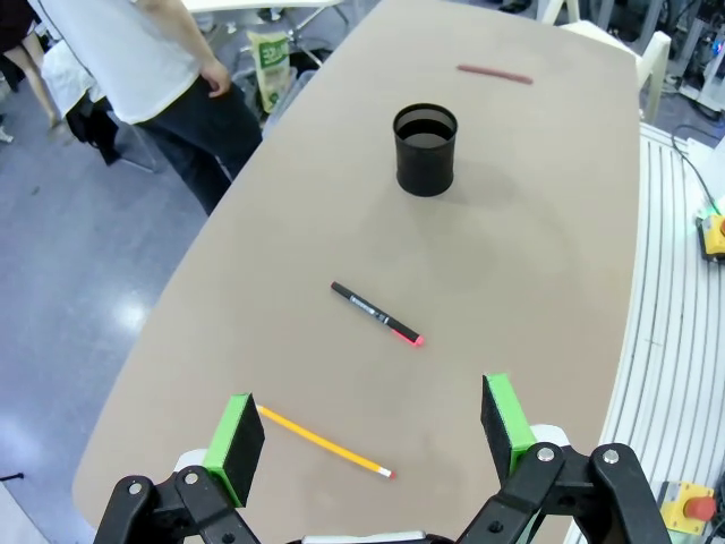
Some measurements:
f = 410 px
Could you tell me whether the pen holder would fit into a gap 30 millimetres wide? no
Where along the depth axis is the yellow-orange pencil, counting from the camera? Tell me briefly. It's 435 millimetres away.
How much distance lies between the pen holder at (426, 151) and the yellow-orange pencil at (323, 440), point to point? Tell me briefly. It comes to 360 millimetres.
